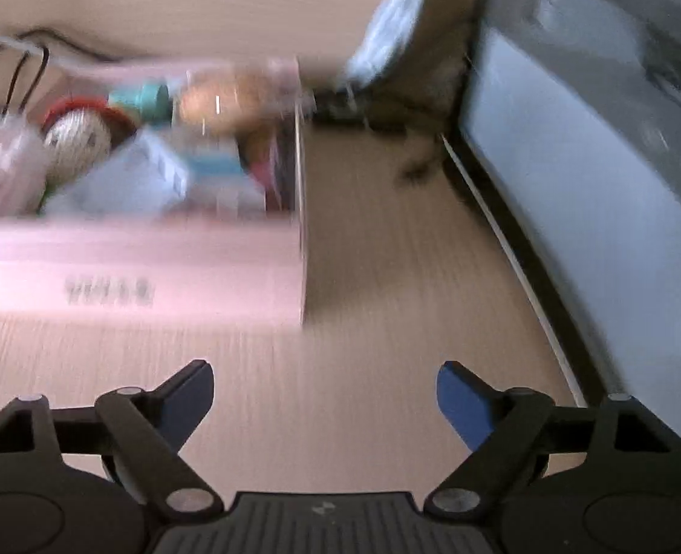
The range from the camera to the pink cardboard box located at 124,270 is 19 cm.
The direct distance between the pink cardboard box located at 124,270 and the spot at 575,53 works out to 25 cm.
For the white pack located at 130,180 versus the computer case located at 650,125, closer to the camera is the computer case.
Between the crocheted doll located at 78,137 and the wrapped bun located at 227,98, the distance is 9 cm.
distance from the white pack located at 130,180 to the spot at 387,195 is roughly 18 cm
